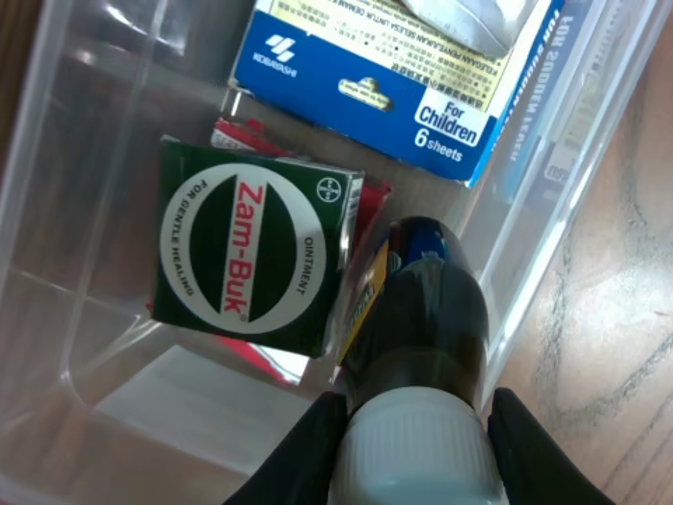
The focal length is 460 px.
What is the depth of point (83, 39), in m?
0.20
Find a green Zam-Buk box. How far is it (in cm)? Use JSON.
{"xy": [255, 212], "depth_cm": 14.2}
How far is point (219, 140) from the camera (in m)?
0.17
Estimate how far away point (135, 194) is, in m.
0.21
